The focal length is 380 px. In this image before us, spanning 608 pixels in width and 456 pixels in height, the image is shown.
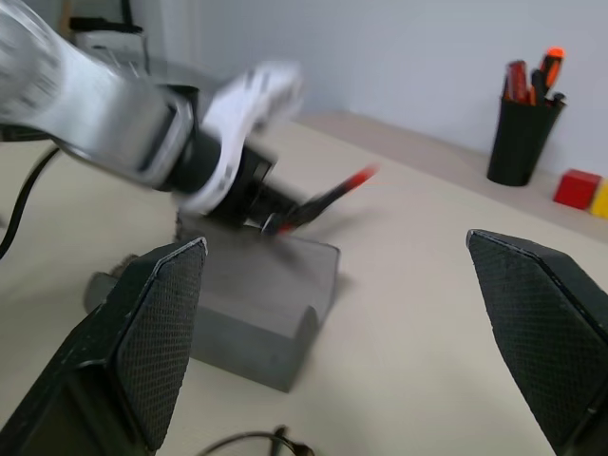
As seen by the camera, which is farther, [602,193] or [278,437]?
[602,193]

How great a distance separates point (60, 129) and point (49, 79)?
0.084 feet

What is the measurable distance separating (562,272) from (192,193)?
22.1cm

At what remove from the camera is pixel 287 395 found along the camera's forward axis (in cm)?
22.3

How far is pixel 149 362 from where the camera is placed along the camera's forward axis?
6.7 centimetres

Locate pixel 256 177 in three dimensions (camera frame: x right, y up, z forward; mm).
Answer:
(-31, 37, 274)

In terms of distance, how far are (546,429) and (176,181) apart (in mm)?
227

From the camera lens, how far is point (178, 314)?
0.081m

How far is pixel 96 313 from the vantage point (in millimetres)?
63

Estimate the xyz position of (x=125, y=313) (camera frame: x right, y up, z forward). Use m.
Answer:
(-0.029, -0.015, 0.063)

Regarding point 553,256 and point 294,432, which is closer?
point 553,256

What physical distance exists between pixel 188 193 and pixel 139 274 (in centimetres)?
18.8

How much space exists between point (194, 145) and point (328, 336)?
15.9 centimetres

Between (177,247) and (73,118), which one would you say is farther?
(73,118)

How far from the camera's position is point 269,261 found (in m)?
0.313

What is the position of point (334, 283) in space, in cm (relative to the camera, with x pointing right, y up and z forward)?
(2.9, -4.5, 30.5)

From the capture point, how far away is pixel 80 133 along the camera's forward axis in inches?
8.14

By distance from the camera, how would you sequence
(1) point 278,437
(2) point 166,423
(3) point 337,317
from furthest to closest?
(3) point 337,317, (1) point 278,437, (2) point 166,423

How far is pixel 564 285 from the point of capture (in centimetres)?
6.7

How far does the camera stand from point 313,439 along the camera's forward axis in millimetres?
198

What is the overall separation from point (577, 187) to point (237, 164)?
488mm

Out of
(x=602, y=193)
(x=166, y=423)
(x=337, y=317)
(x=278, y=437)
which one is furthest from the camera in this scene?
(x=602, y=193)

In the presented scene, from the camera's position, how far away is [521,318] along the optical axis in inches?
3.07
